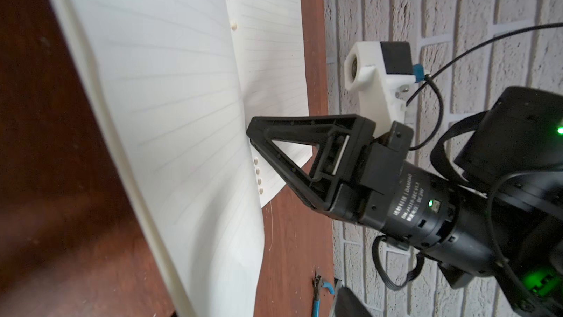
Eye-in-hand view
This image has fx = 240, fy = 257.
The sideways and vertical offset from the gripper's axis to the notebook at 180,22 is 3.7 cm left and 9.1 cm up.
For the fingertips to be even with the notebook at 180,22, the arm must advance 4.5 cm.
